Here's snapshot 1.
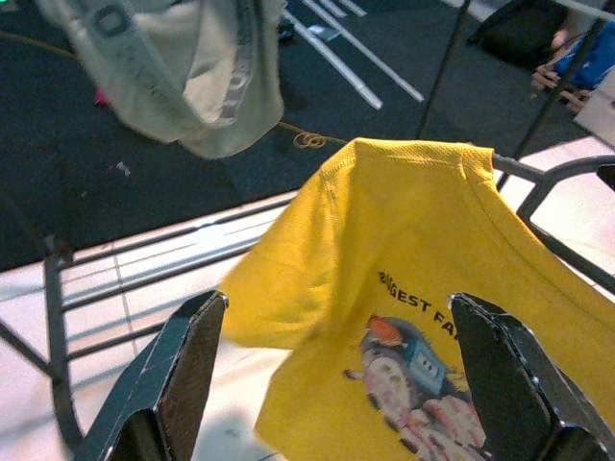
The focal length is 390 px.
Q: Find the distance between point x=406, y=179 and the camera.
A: The depth is 295 mm.
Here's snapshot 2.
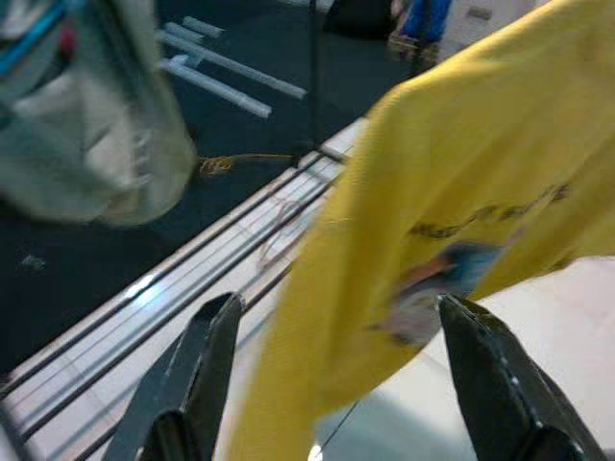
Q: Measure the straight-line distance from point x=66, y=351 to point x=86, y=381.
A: It's about 106 mm.
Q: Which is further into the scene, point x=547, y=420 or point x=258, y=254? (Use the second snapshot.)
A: Point x=258, y=254 is further.
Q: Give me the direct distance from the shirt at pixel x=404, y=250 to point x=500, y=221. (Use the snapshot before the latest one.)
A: Around 92 mm.
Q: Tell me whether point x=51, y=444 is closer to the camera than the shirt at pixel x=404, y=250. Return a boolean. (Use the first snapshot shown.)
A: false
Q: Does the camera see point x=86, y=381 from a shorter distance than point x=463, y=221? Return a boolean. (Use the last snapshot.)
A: false
